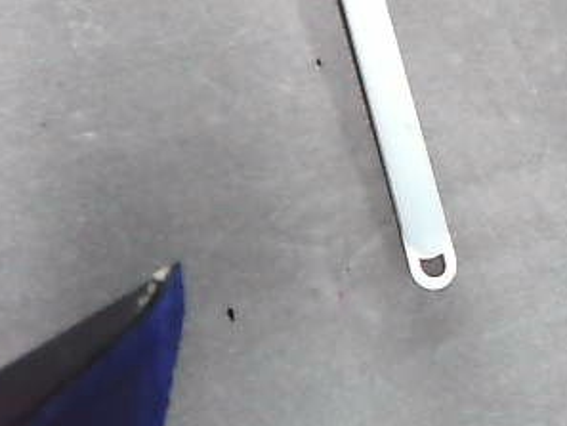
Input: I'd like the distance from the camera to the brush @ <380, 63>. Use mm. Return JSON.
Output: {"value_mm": 375}
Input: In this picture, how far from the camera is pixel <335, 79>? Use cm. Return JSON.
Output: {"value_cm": 39.0}
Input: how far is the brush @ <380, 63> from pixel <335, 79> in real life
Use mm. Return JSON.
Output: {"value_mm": 25}
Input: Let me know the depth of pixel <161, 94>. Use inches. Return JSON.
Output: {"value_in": 15.0}
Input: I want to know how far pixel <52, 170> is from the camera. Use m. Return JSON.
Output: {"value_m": 0.364}
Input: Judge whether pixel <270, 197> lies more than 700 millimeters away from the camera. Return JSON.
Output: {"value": false}
